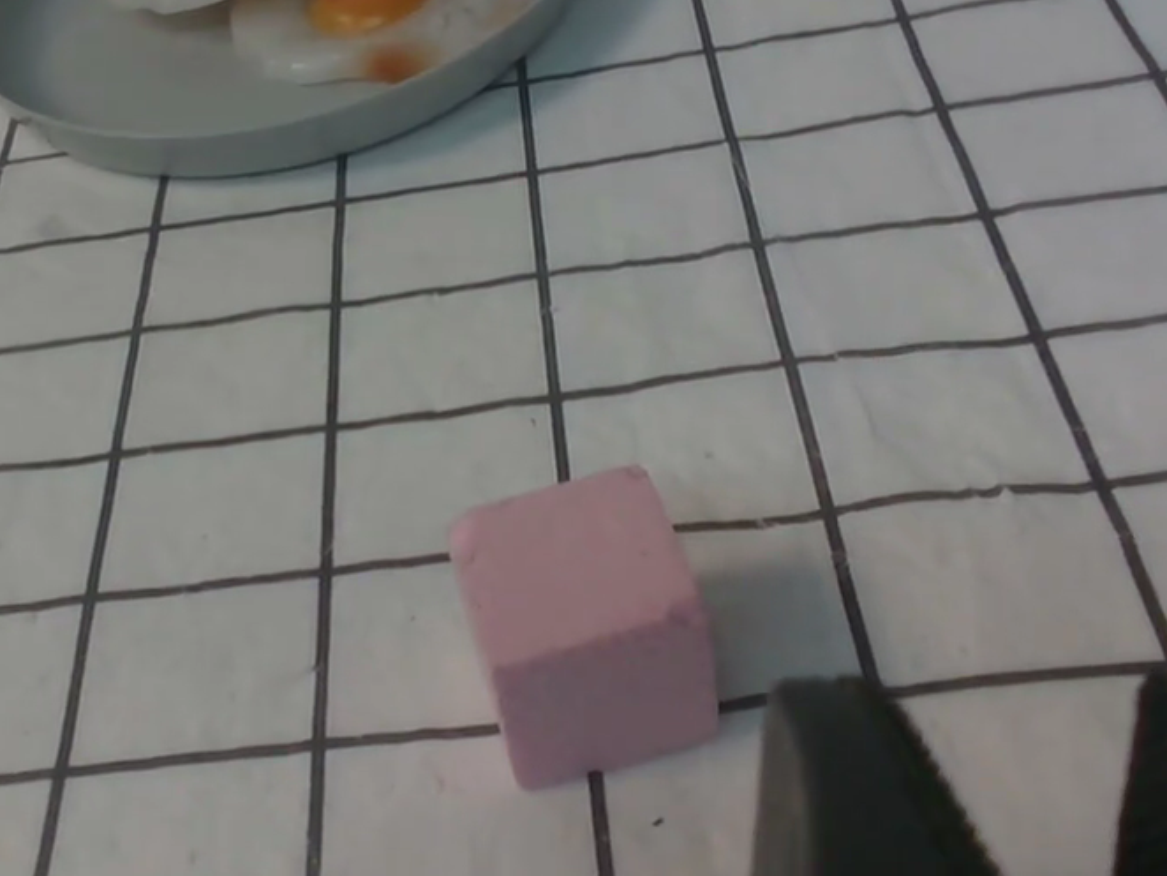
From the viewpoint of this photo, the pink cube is 0.249 meters away.
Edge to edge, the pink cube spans 0.034 meters.
